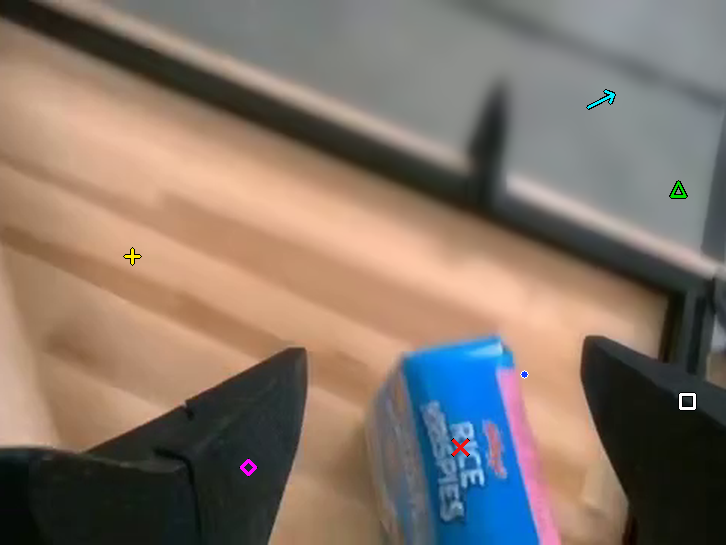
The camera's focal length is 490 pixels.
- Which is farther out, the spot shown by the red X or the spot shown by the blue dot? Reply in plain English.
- The spot shown by the blue dot, it's more distant.
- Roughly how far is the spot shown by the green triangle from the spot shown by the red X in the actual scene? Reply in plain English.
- Somewhere around 141.0 cm.
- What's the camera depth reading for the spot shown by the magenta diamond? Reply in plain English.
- The camera is 7.6 cm from the spot shown by the magenta diamond.
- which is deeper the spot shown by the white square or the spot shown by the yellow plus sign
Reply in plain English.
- The more distant is the spot shown by the yellow plus sign.
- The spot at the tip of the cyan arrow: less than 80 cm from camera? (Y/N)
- N.
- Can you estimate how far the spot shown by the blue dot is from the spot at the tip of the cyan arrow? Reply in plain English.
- It comes to 138.5 cm.
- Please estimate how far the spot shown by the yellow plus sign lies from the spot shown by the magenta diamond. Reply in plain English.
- Just about 24.5 cm.
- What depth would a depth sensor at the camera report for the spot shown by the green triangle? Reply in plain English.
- Roughly 125.7 cm from the viewpoint.
